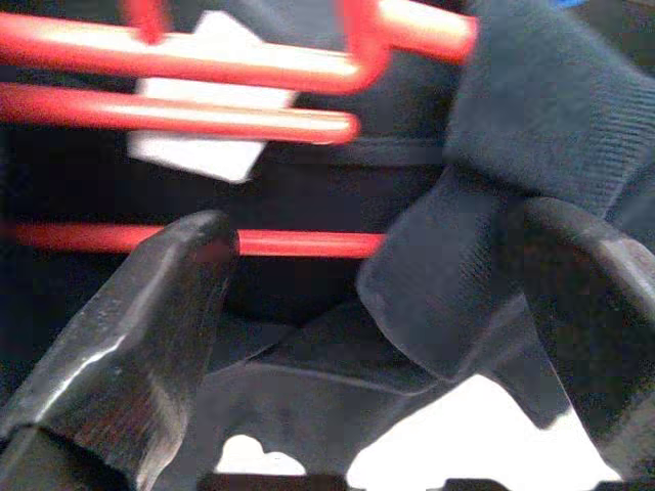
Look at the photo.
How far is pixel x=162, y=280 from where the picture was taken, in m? 0.06 meters
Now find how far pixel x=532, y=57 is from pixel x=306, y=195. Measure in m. 0.06 meters
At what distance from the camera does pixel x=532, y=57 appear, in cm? 8 centimeters
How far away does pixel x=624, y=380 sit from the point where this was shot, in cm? 6 centimeters
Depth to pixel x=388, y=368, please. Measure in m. 0.15 meters
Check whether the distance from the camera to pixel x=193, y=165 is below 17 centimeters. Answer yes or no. yes
